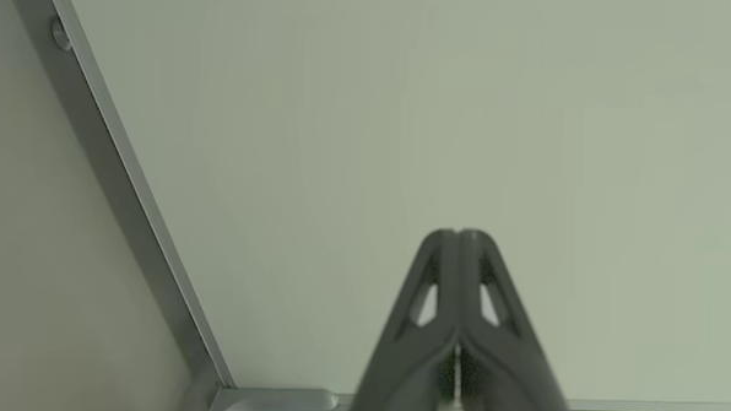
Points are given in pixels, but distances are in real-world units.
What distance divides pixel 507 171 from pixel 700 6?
0.796 ft

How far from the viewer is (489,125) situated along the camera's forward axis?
0.612 metres

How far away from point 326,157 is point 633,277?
1.278 feet

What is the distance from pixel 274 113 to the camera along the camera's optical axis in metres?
0.654

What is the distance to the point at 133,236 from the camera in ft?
2.795

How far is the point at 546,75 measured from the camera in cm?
56.7

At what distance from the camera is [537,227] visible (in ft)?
2.207

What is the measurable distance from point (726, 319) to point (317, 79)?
574 millimetres

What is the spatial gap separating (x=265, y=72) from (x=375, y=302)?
32.8 centimetres

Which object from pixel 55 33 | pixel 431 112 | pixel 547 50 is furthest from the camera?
pixel 55 33

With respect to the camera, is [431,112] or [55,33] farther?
[55,33]

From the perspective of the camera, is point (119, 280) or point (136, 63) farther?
point (119, 280)

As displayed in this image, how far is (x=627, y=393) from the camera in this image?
2.664 feet

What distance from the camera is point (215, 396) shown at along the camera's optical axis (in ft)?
3.217

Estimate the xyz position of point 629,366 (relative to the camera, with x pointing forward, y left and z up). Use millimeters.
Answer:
(778, -361, -219)

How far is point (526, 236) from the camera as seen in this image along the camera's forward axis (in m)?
0.684

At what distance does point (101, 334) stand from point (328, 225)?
320 mm

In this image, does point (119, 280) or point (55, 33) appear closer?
point (55, 33)

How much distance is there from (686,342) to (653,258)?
0.158 metres

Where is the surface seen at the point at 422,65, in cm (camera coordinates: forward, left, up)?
(58.9, -5.8, 13.8)

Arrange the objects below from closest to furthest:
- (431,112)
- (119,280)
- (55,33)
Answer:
1. (431,112)
2. (55,33)
3. (119,280)

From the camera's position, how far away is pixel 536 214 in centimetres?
66.3

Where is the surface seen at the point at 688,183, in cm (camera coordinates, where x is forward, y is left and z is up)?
(59.9, -34.3, 2.4)
